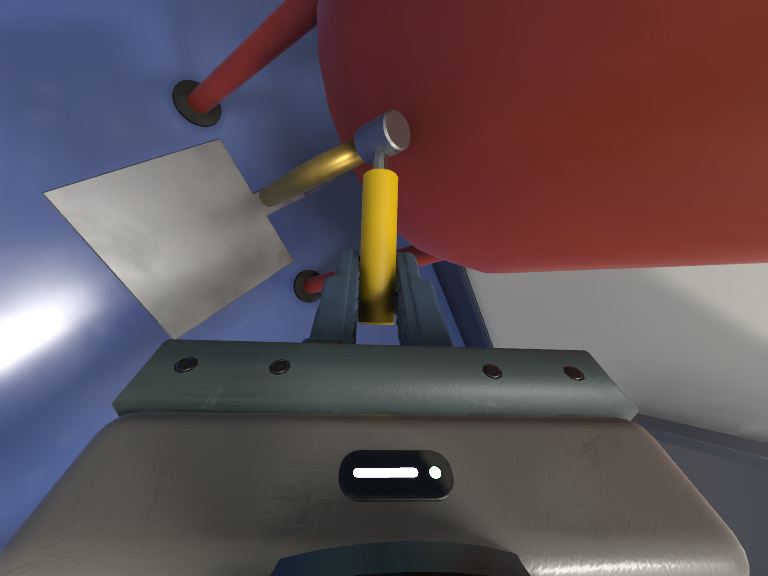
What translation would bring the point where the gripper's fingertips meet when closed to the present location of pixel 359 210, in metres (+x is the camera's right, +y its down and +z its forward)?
(-0.056, -0.178, 0.573)

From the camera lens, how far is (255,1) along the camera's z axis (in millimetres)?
566

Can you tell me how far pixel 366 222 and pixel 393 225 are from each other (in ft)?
0.043

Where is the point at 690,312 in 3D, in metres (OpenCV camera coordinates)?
(0.607, 0.048, 0.596)

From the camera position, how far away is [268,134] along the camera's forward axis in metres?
0.582

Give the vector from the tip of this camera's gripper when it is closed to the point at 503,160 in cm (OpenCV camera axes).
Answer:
(7.3, -6.2, 0.9)

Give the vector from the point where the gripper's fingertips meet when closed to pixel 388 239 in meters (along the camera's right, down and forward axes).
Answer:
(0.006, -0.012, -0.021)

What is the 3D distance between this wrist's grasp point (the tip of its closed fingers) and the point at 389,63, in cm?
12.4

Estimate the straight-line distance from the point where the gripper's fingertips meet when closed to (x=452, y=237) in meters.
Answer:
0.106

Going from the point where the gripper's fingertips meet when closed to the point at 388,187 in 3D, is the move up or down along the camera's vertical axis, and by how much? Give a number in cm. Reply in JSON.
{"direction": "up", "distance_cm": 3.7}

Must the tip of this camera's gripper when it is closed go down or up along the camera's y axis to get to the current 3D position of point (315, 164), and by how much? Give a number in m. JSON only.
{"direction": "up", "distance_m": 0.056}

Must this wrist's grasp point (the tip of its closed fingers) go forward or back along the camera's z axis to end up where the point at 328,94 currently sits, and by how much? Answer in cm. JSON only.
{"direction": "forward", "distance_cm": 8.3}

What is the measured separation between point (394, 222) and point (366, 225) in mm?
14

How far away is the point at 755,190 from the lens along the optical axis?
0.131 meters

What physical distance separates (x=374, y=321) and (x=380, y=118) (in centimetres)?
9.6

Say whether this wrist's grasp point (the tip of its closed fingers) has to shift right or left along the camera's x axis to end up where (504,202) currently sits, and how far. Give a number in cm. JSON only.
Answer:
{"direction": "right", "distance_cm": 8.2}

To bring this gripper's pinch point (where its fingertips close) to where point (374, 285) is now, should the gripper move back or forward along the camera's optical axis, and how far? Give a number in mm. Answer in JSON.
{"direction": "back", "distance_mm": 24}

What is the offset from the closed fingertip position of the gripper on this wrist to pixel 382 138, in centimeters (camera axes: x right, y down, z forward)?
(0.3, -6.0, -2.0)

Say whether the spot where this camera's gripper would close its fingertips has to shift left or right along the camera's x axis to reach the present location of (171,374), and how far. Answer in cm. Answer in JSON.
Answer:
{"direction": "left", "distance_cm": 4.2}

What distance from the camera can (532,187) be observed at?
0.177 metres
